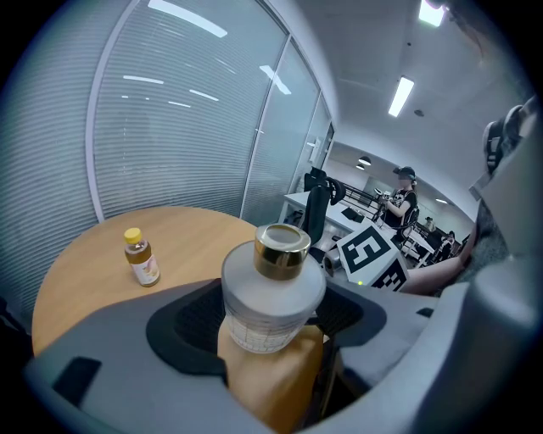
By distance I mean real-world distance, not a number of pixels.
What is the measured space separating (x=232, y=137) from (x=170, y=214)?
674 millimetres

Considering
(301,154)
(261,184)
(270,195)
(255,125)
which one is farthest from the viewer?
(301,154)

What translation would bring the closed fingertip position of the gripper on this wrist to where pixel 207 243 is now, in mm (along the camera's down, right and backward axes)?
(50, -265, -379)

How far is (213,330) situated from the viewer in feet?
0.206

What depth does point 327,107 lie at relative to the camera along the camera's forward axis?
71.25 inches

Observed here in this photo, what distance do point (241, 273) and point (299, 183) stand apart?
8.256ft

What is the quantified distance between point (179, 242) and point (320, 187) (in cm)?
82.1

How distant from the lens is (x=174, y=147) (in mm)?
548

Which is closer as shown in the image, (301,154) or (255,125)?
(255,125)

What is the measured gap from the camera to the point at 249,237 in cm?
60.7

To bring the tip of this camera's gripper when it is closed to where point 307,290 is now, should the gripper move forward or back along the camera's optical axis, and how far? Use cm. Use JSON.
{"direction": "back", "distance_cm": 4.8}

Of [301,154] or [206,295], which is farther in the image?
[301,154]

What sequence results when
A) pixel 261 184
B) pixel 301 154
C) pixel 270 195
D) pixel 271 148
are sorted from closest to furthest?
pixel 271 148, pixel 261 184, pixel 270 195, pixel 301 154

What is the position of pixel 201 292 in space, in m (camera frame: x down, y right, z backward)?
(0.040, -0.037, -0.059)

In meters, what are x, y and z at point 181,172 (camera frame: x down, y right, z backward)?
(-0.276, -0.534, -0.654)

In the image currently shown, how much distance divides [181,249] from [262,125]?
1.112m

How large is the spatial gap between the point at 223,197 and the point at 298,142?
1.327m

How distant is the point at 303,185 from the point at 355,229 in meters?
1.621

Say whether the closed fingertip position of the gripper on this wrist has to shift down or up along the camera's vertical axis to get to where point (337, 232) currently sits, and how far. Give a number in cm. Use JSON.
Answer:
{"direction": "down", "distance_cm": 26.7}

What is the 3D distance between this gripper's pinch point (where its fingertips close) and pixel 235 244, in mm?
457

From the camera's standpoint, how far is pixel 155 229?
1.486 feet

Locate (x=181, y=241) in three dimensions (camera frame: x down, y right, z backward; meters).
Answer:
(0.091, -0.358, -0.452)

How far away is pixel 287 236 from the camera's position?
0.202 feet

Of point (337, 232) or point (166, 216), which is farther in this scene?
point (337, 232)

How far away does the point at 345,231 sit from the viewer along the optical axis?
110.5cm

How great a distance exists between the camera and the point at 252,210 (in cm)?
151.4

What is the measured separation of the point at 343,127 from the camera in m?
2.901
